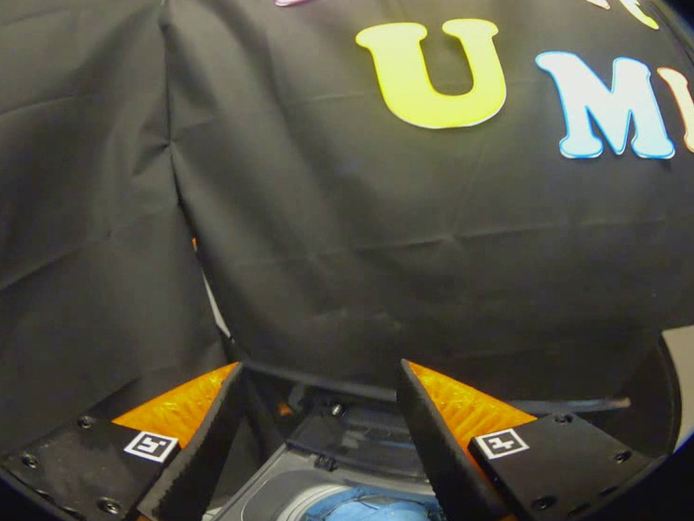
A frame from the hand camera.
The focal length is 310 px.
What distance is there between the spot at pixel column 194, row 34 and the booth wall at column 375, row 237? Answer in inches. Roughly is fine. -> 29 in.
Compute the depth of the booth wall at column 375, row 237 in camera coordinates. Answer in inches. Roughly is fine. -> 27 in.
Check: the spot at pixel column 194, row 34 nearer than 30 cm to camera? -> No.
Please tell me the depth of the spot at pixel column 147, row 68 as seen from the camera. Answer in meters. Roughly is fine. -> 0.48 m.
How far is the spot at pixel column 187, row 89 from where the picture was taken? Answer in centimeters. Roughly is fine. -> 54 cm.
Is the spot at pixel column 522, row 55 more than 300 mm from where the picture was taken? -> Yes.
